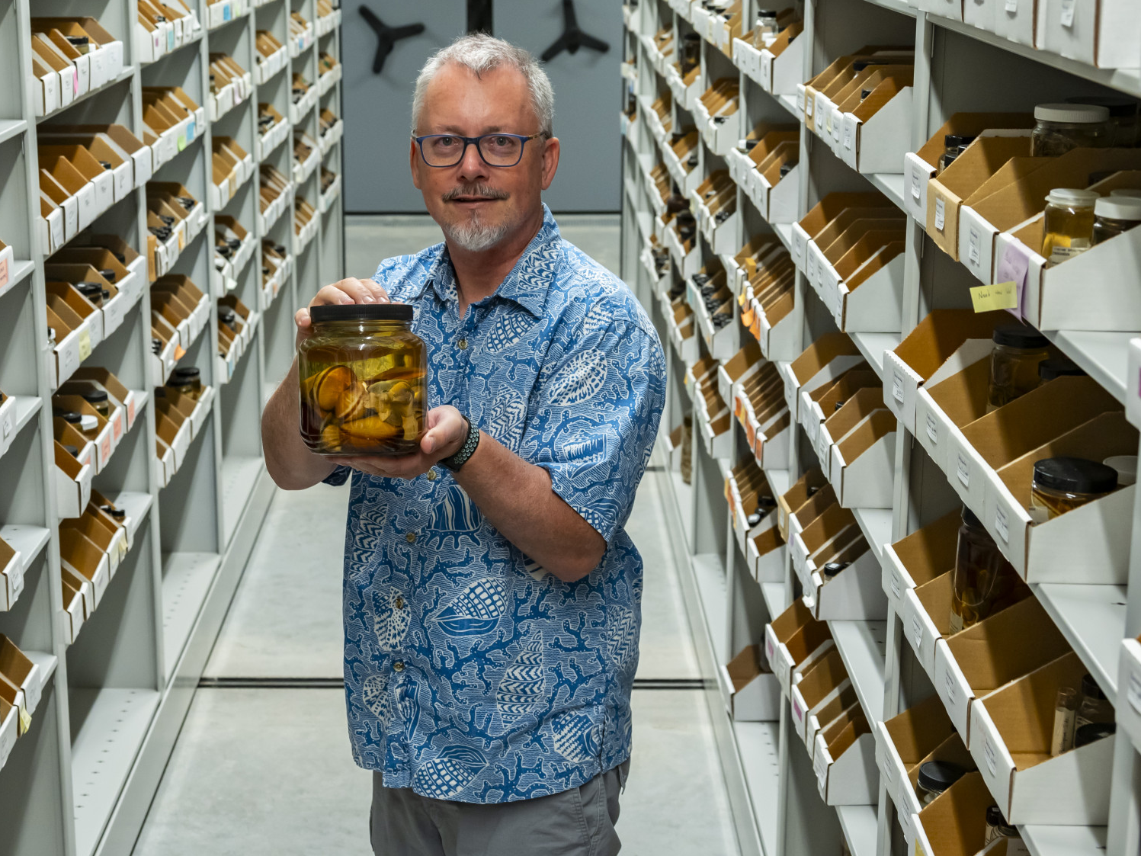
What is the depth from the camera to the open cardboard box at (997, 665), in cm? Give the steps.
Edge pixels: (941, 698), (1051, 619)
Physical span parallel to the image plane ≈ 17.9 cm
Apparent span = sqrt((1051 - 941)^2 + (698 - 619)^2) = 135 px
Focal length ≈ 1690 px
Depth = focal length * physical span / apparent span = 1690 * 17.9 / 135 = 224.1 cm
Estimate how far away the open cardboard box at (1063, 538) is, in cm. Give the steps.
Edge pixels: (1101, 413), (1101, 584)
Physical span parallel to the image plane ≈ 19.4 cm
Apparent span = 584 - 413 = 171 px
Depth = focal length * physical span / apparent span = 1690 * 19.4 / 171 = 191.7 cm
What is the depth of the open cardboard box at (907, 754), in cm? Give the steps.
Edge pixels: (878, 721), (919, 810)
Physical span parallel to the image plane ≈ 15.8 cm
Apparent span = sqrt((919 - 878)^2 + (810 - 721)^2) = 98 px
Depth = focal length * physical span / apparent span = 1690 * 15.8 / 98 = 272.5 cm
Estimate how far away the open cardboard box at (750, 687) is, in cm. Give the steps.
Edge pixels: (752, 643), (751, 721)
Physical span parallel to the image plane ≈ 21.0 cm
Apparent span = sqrt((752 - 751)^2 + (721 - 643)^2) = 78 px
Depth = focal length * physical span / apparent span = 1690 * 21.0 / 78 = 455.0 cm
